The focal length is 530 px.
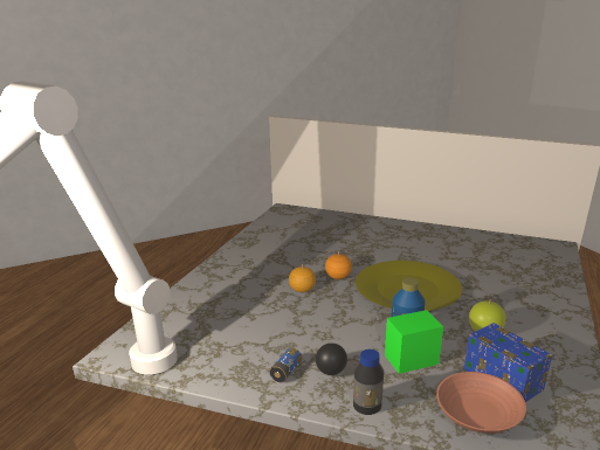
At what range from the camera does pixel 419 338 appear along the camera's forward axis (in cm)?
90.5

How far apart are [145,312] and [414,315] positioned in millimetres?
467

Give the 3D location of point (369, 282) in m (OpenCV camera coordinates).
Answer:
(0.160, 0.134, 1.219)

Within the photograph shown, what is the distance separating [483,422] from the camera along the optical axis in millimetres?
796

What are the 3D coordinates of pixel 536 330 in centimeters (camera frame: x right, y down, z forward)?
(48.2, 21.5, 103.7)

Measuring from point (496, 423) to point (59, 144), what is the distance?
2.438 ft

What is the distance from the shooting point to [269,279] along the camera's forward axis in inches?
49.66

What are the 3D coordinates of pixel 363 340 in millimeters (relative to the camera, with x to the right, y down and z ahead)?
(124, 227, 1021)

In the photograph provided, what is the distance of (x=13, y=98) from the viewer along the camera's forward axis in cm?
70.0

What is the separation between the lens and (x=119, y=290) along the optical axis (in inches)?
35.67

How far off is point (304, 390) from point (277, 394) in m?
0.045

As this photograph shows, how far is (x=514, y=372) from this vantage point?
830mm

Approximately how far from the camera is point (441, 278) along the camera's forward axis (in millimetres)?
1227

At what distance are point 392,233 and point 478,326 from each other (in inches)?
21.43

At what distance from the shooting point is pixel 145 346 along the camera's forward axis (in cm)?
93.6

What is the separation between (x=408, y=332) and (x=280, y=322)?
298 mm

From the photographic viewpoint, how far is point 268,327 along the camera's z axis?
42.20 inches
